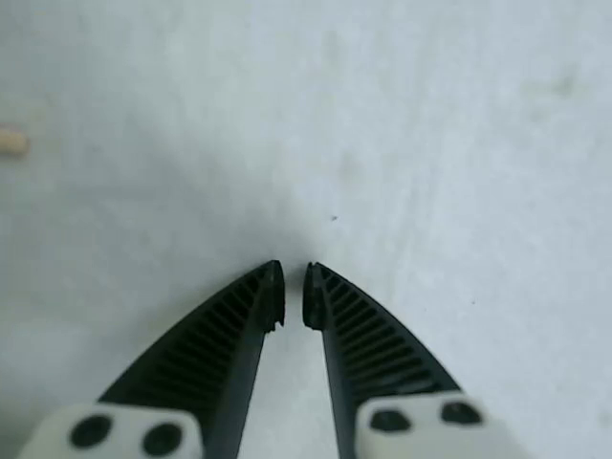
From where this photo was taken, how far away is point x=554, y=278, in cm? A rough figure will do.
Point x=554, y=278 appears at a camera distance of 18 cm.
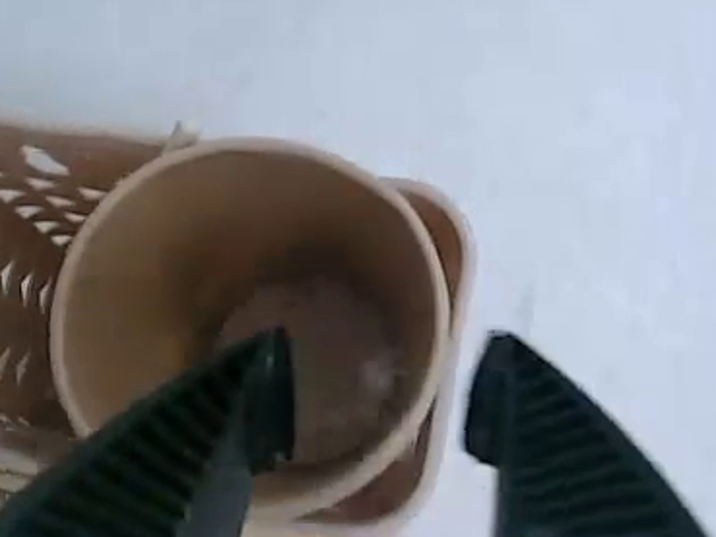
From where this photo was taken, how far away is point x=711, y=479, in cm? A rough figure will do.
Point x=711, y=479 appears at a camera distance of 32 cm.
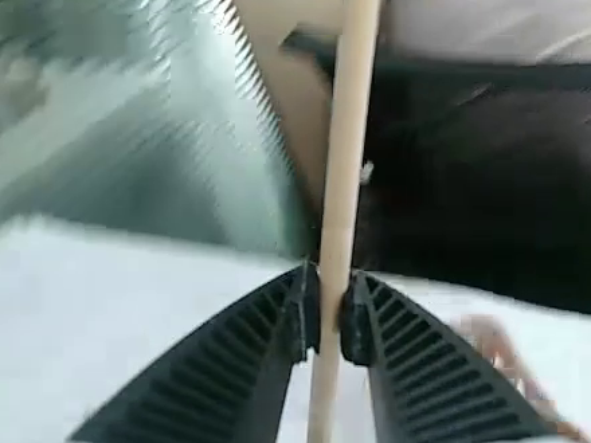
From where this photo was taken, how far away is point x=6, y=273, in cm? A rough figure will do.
Point x=6, y=273 appears at a camera distance of 70 cm.
